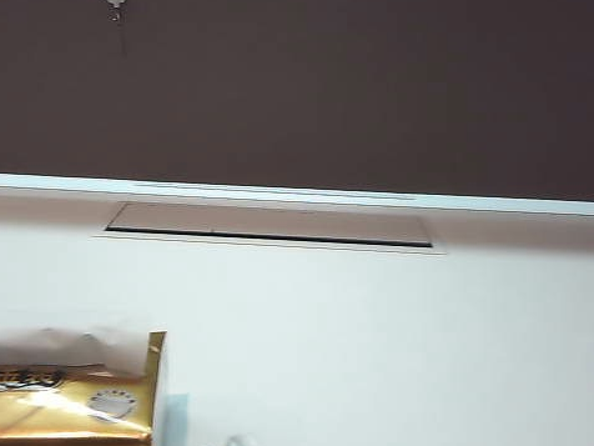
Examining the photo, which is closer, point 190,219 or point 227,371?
point 227,371

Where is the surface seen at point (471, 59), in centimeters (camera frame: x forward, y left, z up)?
(68.1, -20.3, 19.1)

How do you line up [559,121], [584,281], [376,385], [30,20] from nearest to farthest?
1. [376,385]
2. [584,281]
3. [30,20]
4. [559,121]

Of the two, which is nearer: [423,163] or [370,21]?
[370,21]

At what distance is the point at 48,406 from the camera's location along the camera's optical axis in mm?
265

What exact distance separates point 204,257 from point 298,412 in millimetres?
249

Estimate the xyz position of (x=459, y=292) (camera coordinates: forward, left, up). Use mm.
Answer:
(542, -154, -66)

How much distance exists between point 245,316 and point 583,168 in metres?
0.498

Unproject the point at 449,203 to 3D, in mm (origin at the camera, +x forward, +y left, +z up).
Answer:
(763, -202, 26)

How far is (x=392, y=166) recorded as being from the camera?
2.401 feet

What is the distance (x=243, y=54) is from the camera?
2.225 feet

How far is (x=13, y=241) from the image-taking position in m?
0.593

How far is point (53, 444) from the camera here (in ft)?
0.824

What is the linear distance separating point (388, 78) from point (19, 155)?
18.79 inches

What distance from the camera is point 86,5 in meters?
0.659

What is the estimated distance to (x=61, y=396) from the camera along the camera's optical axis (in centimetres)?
27.1

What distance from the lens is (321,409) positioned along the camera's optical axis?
374 mm

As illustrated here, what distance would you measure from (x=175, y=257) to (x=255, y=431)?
0.866ft

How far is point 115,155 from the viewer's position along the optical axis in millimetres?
726

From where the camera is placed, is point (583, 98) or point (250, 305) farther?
point (583, 98)

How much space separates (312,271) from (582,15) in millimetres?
426

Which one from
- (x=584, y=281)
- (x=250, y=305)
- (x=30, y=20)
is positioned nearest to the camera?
(x=250, y=305)

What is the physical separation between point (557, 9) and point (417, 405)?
50.2 cm
